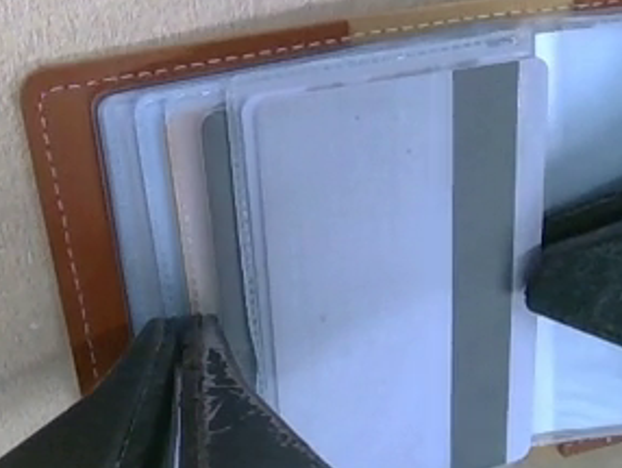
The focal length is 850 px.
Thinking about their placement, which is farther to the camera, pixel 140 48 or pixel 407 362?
pixel 407 362

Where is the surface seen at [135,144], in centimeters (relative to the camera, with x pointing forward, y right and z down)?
(13.8, -2.9, -1.5)

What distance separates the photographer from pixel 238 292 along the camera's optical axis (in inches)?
5.87

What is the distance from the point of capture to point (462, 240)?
15.7 centimetres

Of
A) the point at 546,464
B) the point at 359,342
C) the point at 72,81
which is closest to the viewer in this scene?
the point at 72,81

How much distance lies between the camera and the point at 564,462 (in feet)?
0.74

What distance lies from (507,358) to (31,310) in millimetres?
91

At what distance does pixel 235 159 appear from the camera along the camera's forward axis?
0.14 metres

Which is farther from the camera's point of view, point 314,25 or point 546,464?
point 546,464

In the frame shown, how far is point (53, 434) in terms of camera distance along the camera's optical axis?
0.09m

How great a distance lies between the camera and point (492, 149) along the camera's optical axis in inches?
5.99

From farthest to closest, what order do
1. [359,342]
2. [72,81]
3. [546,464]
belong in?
[546,464]
[359,342]
[72,81]

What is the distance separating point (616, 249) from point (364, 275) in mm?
44

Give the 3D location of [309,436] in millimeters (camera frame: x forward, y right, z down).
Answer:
(162, -1, 38)

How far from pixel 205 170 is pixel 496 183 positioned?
0.172 feet

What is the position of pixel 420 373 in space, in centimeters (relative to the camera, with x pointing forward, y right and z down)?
(16.5, 2.0, 2.6)

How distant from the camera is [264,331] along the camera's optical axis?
0.15m

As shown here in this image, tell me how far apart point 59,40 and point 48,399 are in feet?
0.22

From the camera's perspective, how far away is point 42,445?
0.09 metres

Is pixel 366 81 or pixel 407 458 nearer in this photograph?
pixel 366 81

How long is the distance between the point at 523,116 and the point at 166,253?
6.7 centimetres

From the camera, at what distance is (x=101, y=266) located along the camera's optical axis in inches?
5.76
